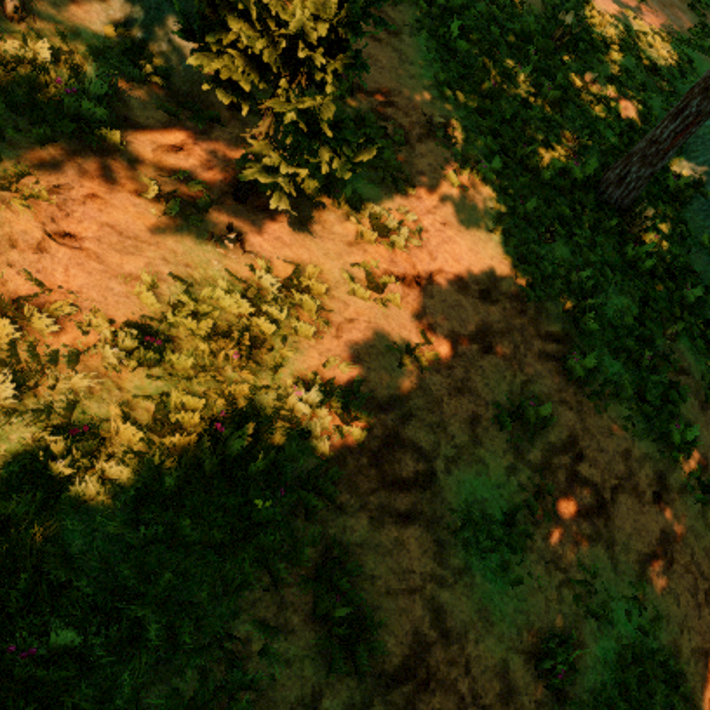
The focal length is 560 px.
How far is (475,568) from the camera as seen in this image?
6041 millimetres

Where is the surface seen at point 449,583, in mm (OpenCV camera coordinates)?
(1051, 2542, 5792)

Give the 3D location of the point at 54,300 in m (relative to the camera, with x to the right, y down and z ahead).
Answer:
(-2.70, -0.44, 5.66)

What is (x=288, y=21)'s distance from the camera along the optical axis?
570 centimetres

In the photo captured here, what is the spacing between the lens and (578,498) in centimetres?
740

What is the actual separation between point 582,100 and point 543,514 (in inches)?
398

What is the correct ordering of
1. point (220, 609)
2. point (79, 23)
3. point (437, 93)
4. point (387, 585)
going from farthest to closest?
1. point (437, 93)
2. point (79, 23)
3. point (387, 585)
4. point (220, 609)

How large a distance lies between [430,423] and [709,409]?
6.40 meters

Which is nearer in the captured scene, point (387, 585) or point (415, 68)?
point (387, 585)

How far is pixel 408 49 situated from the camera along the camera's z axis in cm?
1142

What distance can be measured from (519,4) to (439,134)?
18.6ft

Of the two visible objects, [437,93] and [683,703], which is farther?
[437,93]

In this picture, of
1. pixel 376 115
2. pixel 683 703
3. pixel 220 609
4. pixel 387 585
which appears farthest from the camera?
pixel 376 115

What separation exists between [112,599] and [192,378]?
2158 mm

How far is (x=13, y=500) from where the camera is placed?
179 inches

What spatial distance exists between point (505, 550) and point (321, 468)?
8.38 feet

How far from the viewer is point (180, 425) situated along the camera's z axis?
5369mm

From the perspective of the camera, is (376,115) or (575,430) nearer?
(575,430)

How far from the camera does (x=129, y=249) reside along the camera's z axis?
6351 mm

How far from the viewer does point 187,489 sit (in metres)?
5.06

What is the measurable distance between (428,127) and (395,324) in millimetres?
4545

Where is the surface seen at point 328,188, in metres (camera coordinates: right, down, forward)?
(-0.31, -2.24, 8.28)

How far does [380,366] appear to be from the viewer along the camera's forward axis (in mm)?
6975
